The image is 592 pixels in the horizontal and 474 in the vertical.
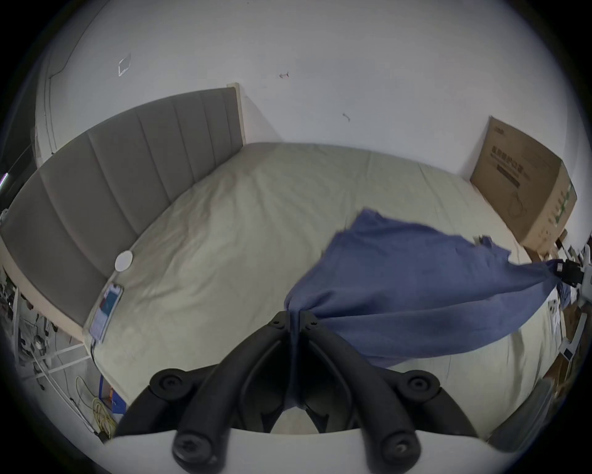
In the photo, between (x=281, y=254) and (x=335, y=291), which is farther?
(x=281, y=254)

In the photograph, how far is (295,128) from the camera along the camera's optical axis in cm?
86.6

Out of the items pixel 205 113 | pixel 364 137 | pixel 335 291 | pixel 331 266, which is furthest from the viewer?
pixel 364 137

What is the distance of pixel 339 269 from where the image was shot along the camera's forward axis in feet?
1.001

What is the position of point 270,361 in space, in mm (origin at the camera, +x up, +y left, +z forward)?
(-54, 12, 64)

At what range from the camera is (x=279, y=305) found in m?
0.267

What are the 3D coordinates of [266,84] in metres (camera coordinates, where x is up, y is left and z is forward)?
(0.826, 0.159, 0.700)

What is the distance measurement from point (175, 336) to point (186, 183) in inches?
21.23

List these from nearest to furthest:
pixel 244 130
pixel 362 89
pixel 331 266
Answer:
pixel 331 266 < pixel 362 89 < pixel 244 130

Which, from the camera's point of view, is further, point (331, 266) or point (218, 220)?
point (218, 220)

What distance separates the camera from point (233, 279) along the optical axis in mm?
301

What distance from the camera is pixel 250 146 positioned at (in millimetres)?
895

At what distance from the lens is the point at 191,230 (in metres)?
0.392

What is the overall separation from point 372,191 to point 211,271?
0.499m

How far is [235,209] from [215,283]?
0.222 meters

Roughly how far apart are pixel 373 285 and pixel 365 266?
0.150ft

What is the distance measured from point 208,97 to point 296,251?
0.743 m

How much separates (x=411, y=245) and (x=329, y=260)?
7.85 inches

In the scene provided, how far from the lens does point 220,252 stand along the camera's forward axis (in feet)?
1.131

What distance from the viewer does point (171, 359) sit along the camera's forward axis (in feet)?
0.611

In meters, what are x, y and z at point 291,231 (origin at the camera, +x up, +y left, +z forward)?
(0.014, 0.010, 0.384)

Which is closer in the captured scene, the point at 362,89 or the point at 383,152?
the point at 362,89

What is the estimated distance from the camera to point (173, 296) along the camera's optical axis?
267 mm
